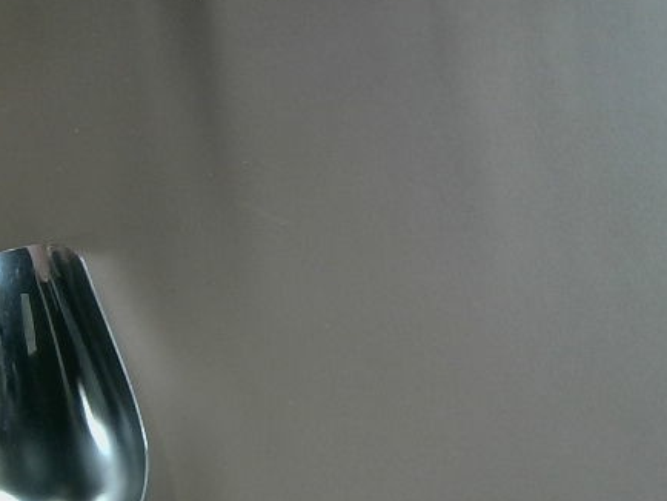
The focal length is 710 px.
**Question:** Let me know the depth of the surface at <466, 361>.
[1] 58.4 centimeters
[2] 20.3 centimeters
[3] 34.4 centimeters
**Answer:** 3

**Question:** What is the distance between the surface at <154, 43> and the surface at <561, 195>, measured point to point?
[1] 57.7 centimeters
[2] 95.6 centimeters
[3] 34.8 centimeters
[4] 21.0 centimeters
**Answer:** 4

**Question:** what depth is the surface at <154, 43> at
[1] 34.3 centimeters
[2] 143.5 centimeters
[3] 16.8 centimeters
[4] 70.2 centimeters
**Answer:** 1

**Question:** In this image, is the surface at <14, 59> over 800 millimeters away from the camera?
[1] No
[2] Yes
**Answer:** 1

